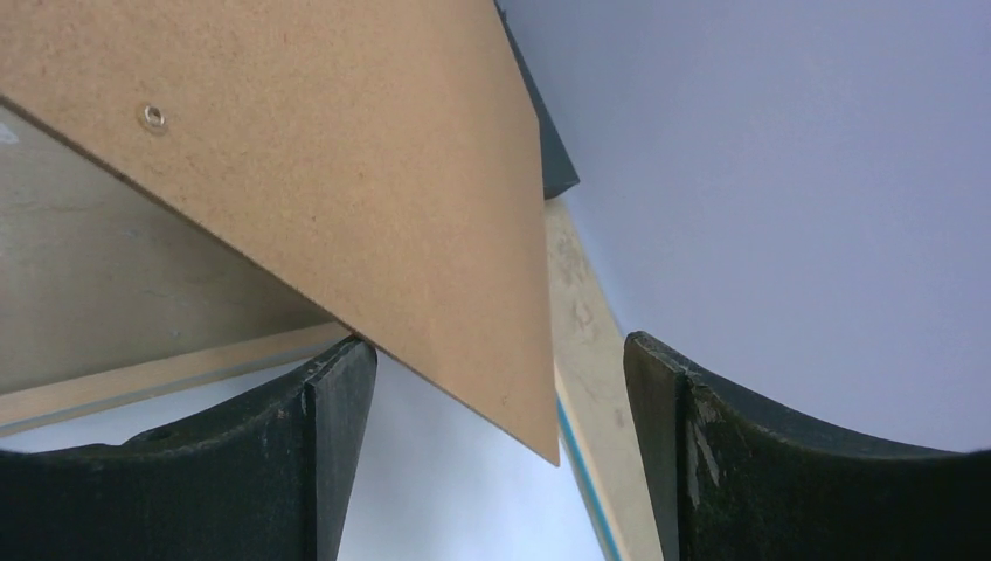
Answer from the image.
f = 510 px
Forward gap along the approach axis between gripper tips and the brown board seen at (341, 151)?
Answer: 43 millimeters.
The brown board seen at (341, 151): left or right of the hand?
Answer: Left.
